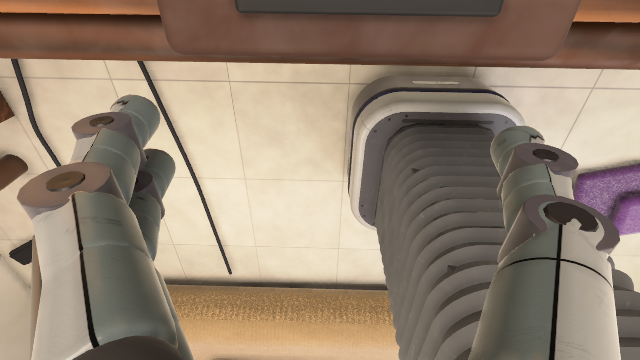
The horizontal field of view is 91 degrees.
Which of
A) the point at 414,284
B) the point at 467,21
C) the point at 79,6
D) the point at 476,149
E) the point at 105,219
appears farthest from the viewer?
the point at 476,149

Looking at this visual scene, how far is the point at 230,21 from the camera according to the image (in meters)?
0.22

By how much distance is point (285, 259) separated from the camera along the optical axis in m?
1.56

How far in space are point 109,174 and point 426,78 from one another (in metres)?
1.02

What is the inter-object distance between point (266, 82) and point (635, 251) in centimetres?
183.4

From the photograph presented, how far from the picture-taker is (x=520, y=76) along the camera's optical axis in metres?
1.01

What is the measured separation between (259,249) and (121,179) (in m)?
1.50

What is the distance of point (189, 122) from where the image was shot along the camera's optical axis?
113.6 centimetres

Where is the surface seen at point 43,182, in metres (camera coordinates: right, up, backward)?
(-0.061, -0.001, -0.069)

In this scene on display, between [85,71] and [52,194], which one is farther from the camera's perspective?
[85,71]

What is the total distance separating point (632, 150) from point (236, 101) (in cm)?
145.7

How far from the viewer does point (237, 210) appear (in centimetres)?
137.9

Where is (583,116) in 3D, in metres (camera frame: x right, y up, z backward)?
(0.914, 0.220, -1.087)

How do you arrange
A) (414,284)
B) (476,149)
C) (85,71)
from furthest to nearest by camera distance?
1. (85,71)
2. (476,149)
3. (414,284)

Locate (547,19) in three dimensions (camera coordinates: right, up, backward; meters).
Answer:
(0.158, 0.112, -0.218)

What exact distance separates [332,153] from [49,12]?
0.96 m

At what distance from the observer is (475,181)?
0.63m

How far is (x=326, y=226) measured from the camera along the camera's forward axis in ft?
4.67

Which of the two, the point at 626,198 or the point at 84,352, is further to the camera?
the point at 626,198

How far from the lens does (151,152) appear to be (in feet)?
0.42

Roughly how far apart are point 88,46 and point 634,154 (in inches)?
64.82

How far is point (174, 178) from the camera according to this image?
1.28 metres

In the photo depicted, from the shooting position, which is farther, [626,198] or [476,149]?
[626,198]
